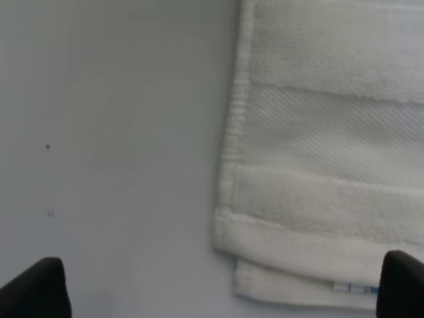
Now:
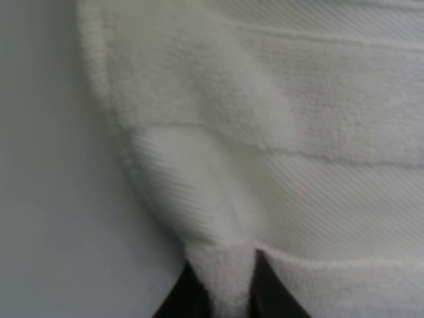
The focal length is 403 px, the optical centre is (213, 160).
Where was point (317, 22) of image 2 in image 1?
out of view
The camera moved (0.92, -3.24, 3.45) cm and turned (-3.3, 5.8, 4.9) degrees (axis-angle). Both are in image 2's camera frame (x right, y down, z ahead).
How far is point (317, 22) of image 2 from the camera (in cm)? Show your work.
In image 1: out of view, so can't triangulate
Estimated depth ≈ 8.8 cm
